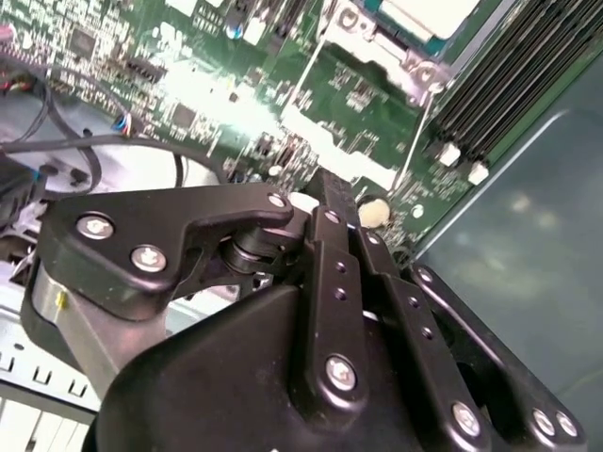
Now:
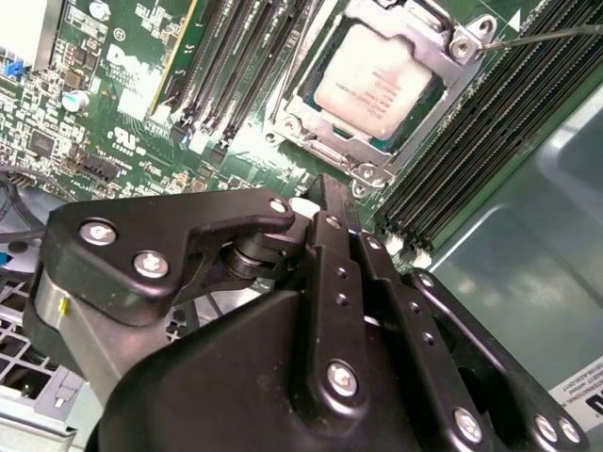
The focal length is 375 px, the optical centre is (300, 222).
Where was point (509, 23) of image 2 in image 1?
out of view
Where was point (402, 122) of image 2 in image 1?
[467, 18]
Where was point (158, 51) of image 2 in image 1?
out of view
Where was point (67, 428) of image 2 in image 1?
hidden
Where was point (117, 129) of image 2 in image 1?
[163, 25]
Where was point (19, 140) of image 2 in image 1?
[58, 39]
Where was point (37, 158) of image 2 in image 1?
[76, 60]
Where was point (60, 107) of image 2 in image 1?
[104, 1]
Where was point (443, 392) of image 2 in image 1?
on the gripper
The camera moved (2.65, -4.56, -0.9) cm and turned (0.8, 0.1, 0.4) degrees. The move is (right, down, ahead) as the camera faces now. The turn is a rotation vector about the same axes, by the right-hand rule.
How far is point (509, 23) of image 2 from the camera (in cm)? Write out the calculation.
Same point in image 1: out of view, so can't triangulate
Depth ≈ 16.3 cm
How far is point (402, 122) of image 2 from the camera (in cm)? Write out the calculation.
Same point in image 1: (467, 18)
Lens distortion: small
With the camera's turn undone = (467, 18) rotated by (-0.8, -0.1, -0.4) degrees = (464, 24)
Parallax in y = 24 - 122 = -98 px
Pixels from centre = 24 - 222 = -198 px
Depth = (focal length × move down - pixels from centre × move ahead) / parallax = (375 × (-4.56) - (-198) × (-0.9)) / (-98) = (-1710 - 178.2) / (-98) = -1888.2 / (-98) = 19.3 cm
